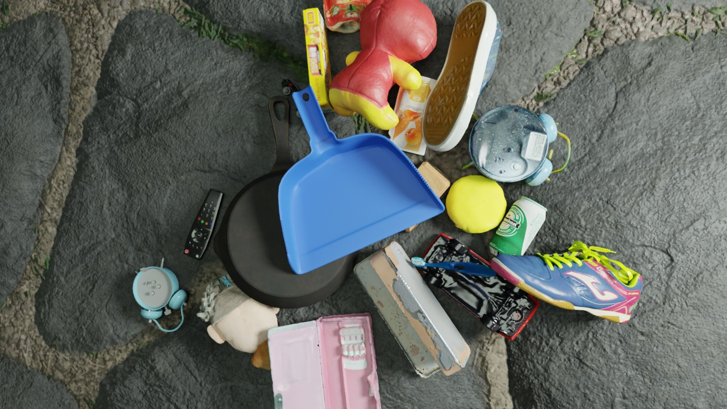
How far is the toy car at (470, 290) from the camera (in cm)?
81.7
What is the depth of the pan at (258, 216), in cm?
84.5
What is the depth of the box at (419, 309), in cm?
81.4
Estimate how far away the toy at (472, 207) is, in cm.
82.4
